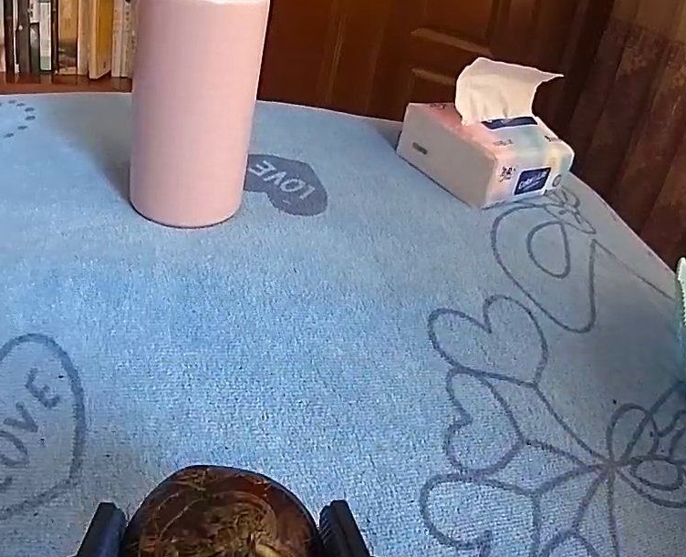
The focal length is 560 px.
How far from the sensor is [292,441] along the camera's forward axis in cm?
19.6

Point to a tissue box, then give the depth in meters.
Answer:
(489, 150), 0.384 meters

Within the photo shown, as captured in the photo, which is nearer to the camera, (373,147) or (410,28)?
(373,147)

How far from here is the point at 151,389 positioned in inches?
7.70

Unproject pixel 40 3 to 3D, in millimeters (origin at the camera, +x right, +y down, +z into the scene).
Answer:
(-546, -571, 893)

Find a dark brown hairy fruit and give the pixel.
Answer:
(224, 556)

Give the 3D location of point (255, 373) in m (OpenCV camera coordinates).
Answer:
(-0.034, 0.037, 0.217)

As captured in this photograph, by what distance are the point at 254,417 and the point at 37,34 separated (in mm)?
1071

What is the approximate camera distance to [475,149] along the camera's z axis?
1.278 feet

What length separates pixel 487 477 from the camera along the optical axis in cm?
20.6

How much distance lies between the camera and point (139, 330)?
217mm

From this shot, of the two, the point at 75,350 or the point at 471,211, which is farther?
the point at 471,211

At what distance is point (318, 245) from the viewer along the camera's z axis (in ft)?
0.99

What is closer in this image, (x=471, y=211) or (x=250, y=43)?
(x=250, y=43)

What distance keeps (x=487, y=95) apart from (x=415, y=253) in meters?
0.18

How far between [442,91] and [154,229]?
1046 mm

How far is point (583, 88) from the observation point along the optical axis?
1.11 metres

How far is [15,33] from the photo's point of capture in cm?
92.3

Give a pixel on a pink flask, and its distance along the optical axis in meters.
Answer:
(202, 68), 0.247 meters

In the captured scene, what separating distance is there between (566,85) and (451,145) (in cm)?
91.8
